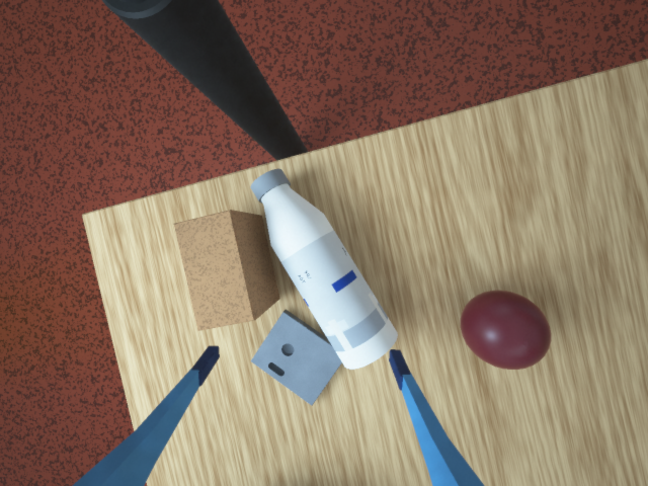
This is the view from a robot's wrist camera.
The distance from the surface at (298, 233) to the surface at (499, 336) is 6.1 inches.
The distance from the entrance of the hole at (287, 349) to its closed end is 0.2 inches.
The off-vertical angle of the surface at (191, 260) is 90 degrees.
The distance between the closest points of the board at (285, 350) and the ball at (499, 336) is 3.8 inches.
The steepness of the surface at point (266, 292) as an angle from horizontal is 90 degrees.
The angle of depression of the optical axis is 83 degrees.
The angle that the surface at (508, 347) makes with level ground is 21 degrees.
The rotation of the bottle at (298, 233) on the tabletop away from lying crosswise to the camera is 58 degrees.
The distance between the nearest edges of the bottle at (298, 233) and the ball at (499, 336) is 1.9 inches.
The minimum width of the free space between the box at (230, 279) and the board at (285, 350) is 0.4 inches.
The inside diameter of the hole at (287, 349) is 0.5 inches.
